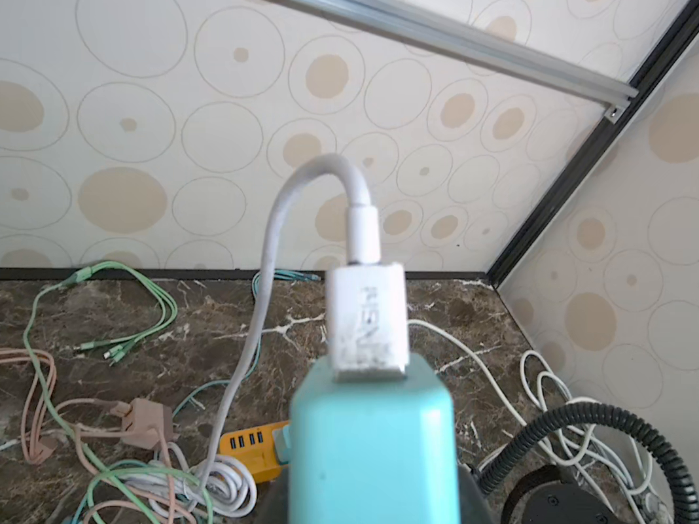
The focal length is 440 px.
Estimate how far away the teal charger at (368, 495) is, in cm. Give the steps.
Actual size ≈ 2.5 cm
Edge pixels: (289, 495), (458, 495)
Apparent size = 458 - 289 = 169 px
Distance = focal length · actual size / apparent size = 440 · 2.5 / 169 = 6.5 cm
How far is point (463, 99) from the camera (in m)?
0.678
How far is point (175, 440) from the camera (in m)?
0.506
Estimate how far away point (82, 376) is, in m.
0.514
